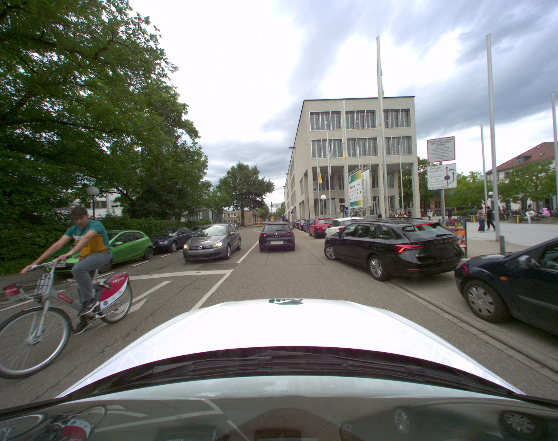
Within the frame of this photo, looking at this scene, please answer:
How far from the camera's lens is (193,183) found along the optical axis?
970 inches

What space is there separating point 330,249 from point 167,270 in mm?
5566

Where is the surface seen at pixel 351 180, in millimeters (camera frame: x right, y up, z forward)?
(6297, 3546, 19202)

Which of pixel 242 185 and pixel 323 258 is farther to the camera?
pixel 242 185

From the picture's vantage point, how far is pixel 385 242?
15.9 feet

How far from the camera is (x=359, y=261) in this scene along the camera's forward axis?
19.1 feet

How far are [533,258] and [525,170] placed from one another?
28.1m

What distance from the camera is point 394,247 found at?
463 centimetres

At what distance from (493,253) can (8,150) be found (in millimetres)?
14862

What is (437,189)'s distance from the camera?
203 ft

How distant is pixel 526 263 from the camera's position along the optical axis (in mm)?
2389

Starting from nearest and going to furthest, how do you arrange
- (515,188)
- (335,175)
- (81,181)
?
(81,181) < (515,188) < (335,175)

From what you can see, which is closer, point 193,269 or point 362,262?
point 362,262

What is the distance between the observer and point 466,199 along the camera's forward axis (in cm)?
2779

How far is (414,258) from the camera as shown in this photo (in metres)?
4.28

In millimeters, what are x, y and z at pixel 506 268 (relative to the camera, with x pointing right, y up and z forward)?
(2819, -609, 2639)

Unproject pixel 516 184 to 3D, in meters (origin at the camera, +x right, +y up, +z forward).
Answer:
(24.19, 3.51, 21.59)

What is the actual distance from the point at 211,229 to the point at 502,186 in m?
30.1

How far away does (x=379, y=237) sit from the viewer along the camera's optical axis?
5.10m

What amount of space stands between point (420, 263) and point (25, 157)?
1558 centimetres

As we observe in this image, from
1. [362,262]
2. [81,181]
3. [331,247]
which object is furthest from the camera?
[81,181]

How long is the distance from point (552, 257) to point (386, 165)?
8321 mm

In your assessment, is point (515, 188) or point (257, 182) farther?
point (257, 182)
